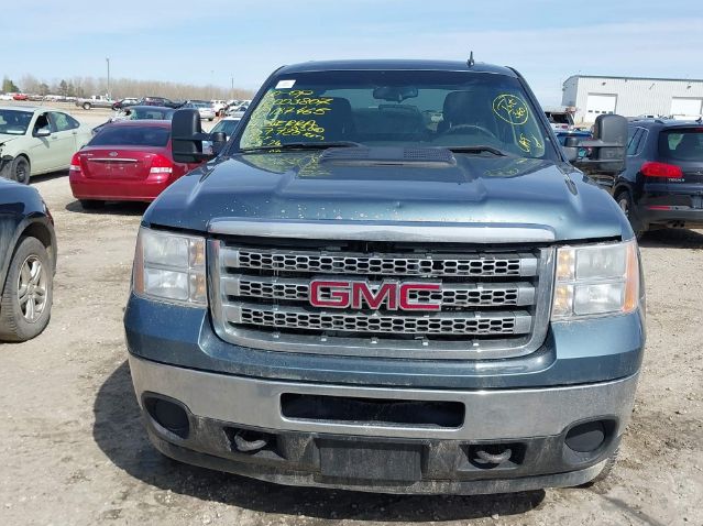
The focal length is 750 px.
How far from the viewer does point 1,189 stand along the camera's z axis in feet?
16.5

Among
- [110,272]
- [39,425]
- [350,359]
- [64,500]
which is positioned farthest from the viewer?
[110,272]

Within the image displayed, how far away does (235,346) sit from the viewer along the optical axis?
2772mm

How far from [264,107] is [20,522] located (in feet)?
8.48

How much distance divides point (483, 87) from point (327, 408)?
245cm

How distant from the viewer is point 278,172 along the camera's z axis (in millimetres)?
3240

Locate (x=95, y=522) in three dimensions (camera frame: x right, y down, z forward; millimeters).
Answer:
(-1051, 1062, 3057)

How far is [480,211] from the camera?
2680 millimetres

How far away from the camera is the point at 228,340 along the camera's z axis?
9.14 feet

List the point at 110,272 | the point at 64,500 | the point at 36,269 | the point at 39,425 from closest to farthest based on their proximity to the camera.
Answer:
the point at 64,500 → the point at 39,425 → the point at 36,269 → the point at 110,272

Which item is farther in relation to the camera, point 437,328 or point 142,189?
point 142,189

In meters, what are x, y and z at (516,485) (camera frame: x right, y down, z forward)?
(0.61, 0.83, 2.79)

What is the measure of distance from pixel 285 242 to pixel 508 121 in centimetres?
199

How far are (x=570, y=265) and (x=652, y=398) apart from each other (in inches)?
88.6

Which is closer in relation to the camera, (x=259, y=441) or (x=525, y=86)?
(x=259, y=441)

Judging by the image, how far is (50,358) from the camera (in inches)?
197

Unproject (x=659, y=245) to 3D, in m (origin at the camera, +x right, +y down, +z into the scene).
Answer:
(4.27, -0.24, 10.44)

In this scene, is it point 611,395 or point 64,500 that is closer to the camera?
point 611,395

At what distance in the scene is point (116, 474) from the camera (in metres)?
3.45

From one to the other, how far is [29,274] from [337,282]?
140 inches

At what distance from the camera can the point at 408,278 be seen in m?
2.68

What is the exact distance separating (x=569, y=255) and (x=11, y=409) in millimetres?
3167

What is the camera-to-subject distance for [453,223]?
8.67ft
